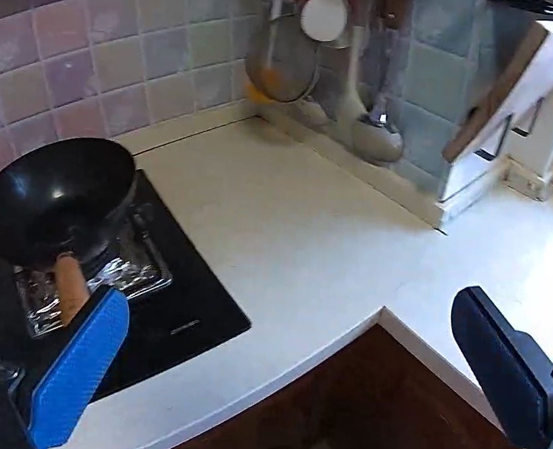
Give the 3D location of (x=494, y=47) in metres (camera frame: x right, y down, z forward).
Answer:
(0.287, -0.225, 0.405)

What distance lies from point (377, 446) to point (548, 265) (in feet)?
1.62

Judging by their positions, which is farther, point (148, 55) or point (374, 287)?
point (148, 55)

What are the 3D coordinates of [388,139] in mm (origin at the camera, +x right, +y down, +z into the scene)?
(177, -131, 578)

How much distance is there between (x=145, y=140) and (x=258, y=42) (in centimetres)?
31.3

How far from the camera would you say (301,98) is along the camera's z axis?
58.8 cm

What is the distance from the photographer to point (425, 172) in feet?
1.85

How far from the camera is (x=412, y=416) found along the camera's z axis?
1.755 ft

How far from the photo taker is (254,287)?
49.8cm

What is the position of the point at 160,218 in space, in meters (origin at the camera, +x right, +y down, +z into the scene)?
(-0.183, -0.007, 0.589)

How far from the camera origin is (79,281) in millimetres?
317

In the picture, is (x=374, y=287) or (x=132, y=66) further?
(x=132, y=66)

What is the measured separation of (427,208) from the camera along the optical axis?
57.8cm

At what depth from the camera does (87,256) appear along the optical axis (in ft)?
1.35

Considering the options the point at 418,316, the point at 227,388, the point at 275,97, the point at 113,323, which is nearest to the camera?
the point at 113,323

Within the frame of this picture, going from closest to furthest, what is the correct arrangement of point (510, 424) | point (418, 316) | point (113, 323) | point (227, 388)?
point (510, 424), point (113, 323), point (227, 388), point (418, 316)

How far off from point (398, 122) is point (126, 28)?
504 mm

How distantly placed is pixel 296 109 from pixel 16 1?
1.887 ft

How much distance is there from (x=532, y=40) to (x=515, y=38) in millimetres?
160

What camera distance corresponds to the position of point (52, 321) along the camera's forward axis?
1.385 ft

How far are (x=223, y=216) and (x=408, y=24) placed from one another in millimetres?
402

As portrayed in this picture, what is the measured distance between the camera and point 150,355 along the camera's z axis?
16.20 inches
